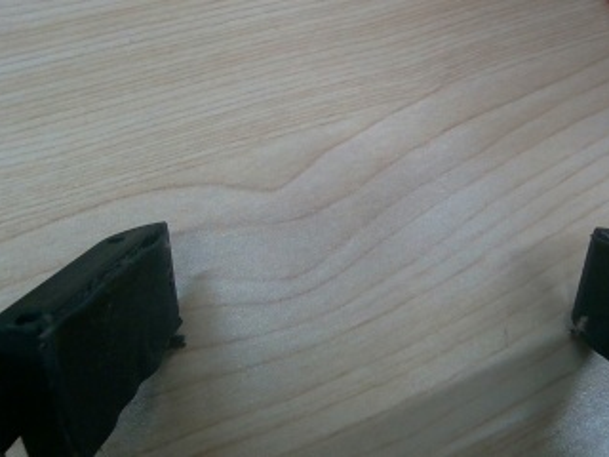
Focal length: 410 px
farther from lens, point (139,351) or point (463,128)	point (463,128)
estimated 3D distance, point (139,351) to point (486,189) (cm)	11.4
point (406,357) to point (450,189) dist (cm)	5.7
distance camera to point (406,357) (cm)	11.9
